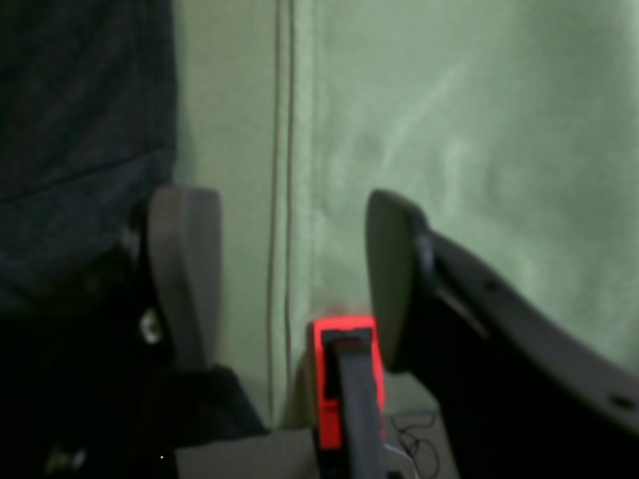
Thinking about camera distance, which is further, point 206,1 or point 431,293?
point 206,1

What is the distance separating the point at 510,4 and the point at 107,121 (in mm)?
191

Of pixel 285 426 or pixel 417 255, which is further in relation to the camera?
pixel 285 426

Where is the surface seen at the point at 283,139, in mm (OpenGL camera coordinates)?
(-16, 44, -191)

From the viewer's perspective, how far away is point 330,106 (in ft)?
0.638

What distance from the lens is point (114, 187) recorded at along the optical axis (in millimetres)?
181

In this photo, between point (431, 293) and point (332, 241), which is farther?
point (332, 241)

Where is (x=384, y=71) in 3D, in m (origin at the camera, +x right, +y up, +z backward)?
(0.029, 0.075, -0.198)

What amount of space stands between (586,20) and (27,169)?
0.261 m

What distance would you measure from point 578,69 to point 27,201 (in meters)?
0.253

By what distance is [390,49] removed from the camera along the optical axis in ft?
0.655

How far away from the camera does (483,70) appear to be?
0.203 meters

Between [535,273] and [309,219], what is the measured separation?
10.3 cm

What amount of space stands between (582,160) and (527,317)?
0.167 m

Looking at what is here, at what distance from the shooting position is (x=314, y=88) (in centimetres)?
19.4

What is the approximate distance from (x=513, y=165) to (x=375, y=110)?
0.067 meters

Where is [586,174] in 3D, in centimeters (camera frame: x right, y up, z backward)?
(11.9, 2.9, -20.3)

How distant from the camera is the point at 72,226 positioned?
0.177 m

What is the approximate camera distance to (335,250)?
0.189m

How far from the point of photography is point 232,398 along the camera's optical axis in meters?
0.177

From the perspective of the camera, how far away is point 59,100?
0.597 ft
